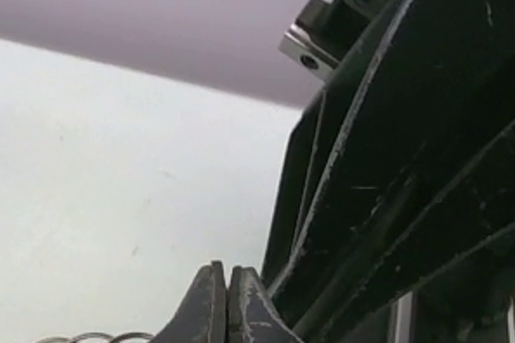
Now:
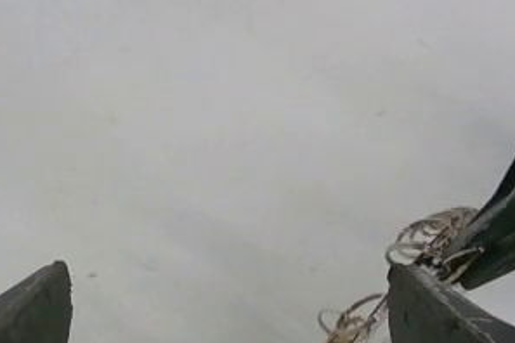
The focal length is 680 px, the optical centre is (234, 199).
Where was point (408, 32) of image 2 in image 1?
[153, 166]
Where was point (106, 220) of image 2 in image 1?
out of view
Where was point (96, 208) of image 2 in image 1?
out of view
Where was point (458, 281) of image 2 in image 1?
moved
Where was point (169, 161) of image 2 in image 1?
out of view
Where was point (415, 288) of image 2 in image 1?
on the gripper
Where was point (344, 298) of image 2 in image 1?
out of view
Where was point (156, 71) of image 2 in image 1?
out of view
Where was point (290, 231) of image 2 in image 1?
out of view
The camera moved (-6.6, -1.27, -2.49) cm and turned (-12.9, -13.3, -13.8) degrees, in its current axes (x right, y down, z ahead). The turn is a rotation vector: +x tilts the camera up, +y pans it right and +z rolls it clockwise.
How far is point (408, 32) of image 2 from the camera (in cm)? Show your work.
In image 1: (153, 166)
Lens distortion: small
Without the rotation = (153, 166) rotated by (12.9, 13.3, 13.8) degrees = (340, 9)
Disparity in x = 340 - 408 = -68 px
Pixels from centre = 340 - 234 = 106 px
Depth = (focal length * move right - pixels from centre * move ahead) / disparity = (680 * (-6.6) - 106 * (-2.49)) / (-68) = (-4488 - (-263.94)) / (-68) = -4224.06 / (-68) = 62.1 cm
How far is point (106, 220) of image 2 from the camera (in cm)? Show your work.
In image 1: out of view, so can't triangulate
Depth by eye ≈ 45.9 cm
